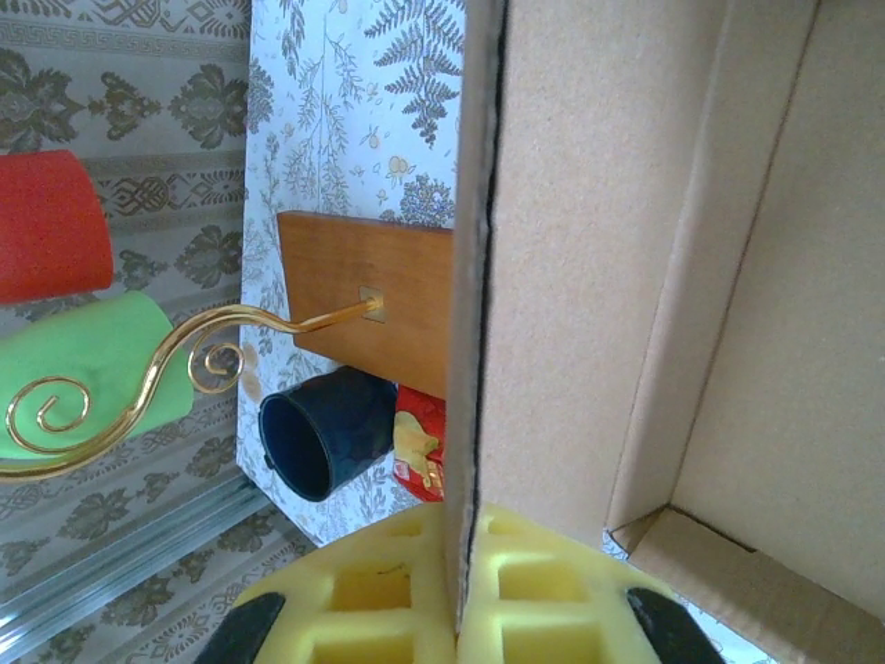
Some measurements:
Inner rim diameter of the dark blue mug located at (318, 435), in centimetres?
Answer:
8.3
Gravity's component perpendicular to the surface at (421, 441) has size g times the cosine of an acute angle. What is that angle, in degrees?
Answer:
8
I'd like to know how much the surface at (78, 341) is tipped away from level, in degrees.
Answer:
84
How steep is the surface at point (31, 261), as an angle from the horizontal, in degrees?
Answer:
76
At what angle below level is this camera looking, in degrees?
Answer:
46
